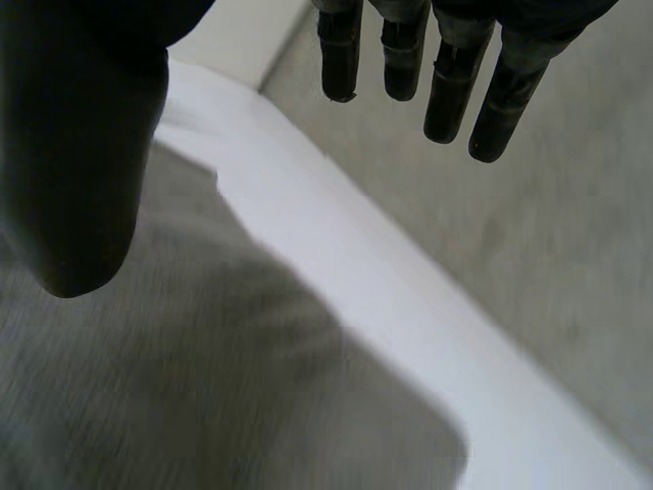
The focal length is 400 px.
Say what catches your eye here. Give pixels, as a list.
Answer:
- towel [205,388]

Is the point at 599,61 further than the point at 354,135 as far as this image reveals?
No

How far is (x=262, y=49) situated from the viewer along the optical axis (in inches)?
33.55

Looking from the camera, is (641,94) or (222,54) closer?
(641,94)

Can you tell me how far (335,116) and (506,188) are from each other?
36.5 cm

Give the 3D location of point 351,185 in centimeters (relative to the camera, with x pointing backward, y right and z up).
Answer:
(-76.5, 5.4, 10.7)

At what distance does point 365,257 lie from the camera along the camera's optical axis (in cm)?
52.8

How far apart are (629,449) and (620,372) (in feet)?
0.335

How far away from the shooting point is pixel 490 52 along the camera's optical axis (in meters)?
0.643

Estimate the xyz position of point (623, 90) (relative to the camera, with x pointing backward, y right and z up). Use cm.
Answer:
(-54.5, 41.2, 20.7)

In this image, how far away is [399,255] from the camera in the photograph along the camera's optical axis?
621 millimetres

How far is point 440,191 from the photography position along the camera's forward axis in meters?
0.690

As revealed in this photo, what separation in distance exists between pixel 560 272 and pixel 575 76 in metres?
0.285

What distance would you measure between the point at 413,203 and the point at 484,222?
0.125 meters

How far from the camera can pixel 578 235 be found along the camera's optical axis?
22.54 inches

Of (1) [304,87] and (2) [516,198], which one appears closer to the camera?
(2) [516,198]

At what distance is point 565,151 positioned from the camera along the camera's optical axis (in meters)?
0.583

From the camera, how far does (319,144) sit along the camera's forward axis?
0.833 m
